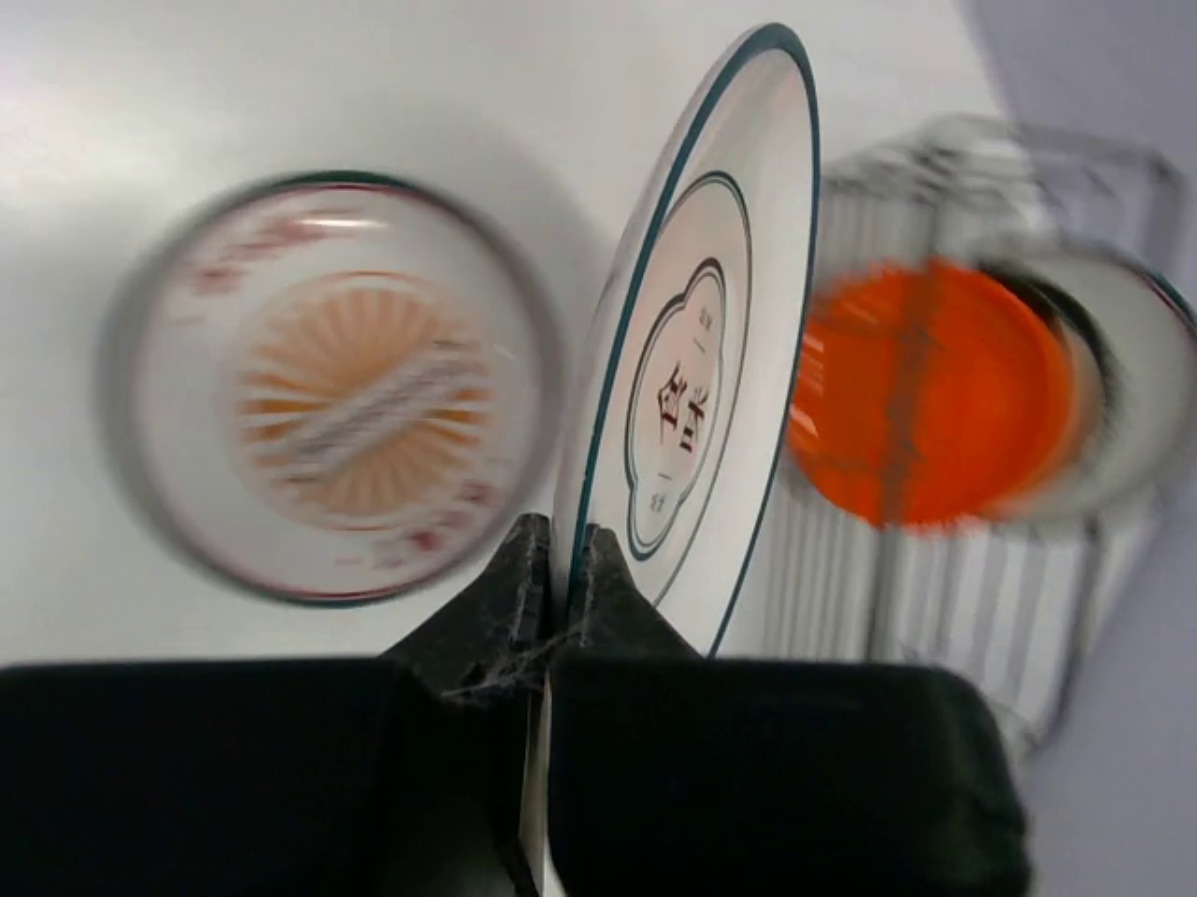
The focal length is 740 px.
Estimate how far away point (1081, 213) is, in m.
0.568
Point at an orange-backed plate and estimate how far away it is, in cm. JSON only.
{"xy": [932, 393], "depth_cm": 39.8}
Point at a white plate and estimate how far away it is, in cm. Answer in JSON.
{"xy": [339, 391], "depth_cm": 30.6}
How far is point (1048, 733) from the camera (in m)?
0.857
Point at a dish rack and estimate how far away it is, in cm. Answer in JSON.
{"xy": [1003, 606], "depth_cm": 70.7}
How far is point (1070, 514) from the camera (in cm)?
42.3
